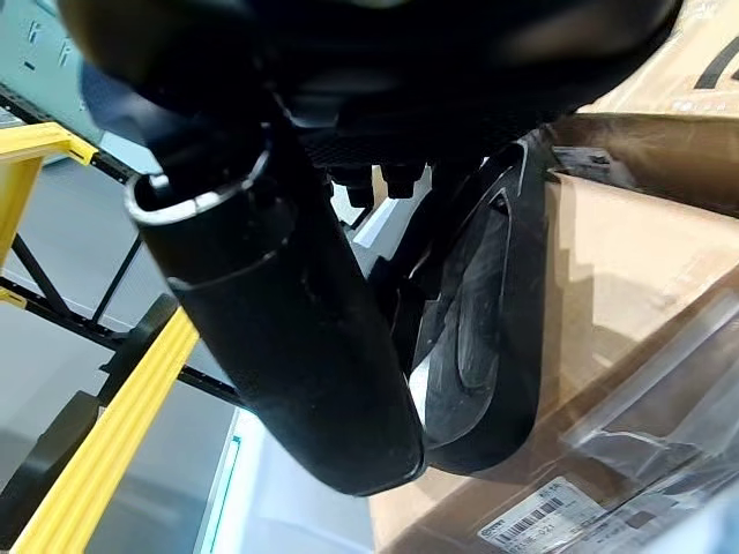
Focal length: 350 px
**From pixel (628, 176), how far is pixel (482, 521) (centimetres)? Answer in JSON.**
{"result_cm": 23.5}

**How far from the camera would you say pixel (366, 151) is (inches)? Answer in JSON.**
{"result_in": 2.4}

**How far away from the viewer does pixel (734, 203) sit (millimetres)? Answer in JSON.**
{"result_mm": 174}

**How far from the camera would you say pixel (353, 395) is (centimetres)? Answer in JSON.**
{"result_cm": 6.7}

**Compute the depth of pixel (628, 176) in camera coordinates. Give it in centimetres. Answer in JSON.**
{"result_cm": 23.2}

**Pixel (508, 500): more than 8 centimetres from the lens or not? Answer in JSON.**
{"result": true}

